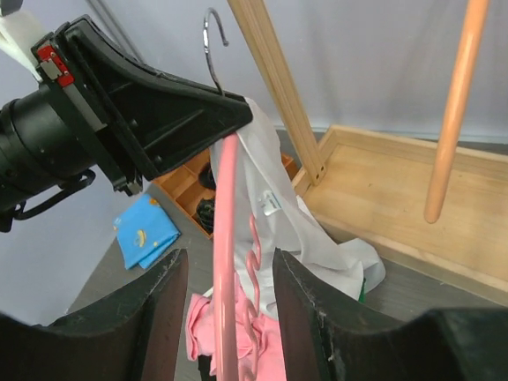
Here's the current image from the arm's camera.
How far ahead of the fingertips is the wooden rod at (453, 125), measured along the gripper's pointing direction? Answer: 108 mm in the pointing direction.
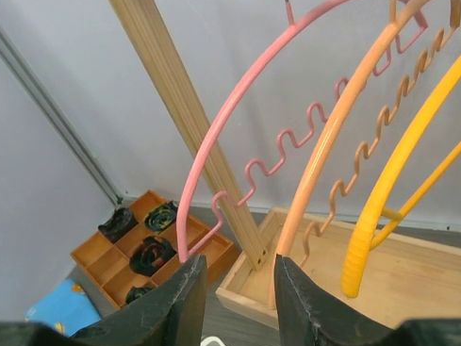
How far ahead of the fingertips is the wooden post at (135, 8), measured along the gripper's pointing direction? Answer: 347 mm in the pointing direction.
